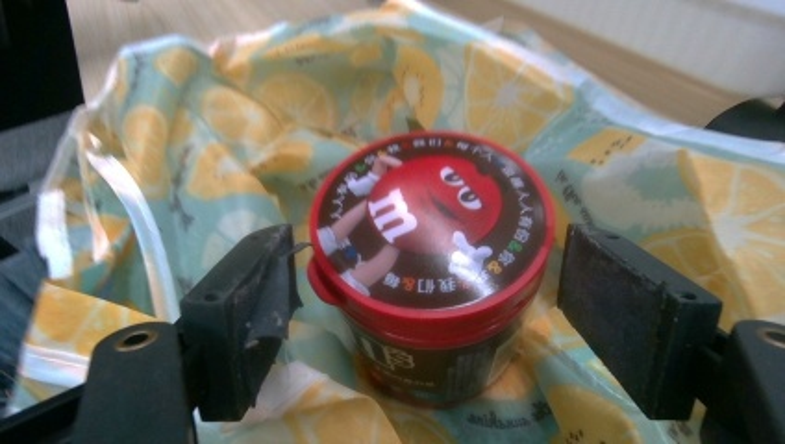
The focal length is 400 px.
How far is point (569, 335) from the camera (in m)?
0.133
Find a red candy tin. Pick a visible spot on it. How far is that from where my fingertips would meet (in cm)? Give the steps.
Where the fingertips would meet: at (423, 245), depth ~ 11.2 cm
Red candy tin: at (432, 217), depth ~ 8.4 cm
Forward = object depth - fingertip depth = 8.4 - 11.2 = -2.8 cm
Right of the fingertips ~ 0.0 cm
Down from the fingertips ~ -0.7 cm
Straight-line distance = sqrt(forward**2 + right**2 + down**2) = sqrt((-2.8)**2 + 0.0**2 + (-0.7)**2) = 2.9 cm
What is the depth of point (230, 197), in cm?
13.9
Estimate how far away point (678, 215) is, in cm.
12.5
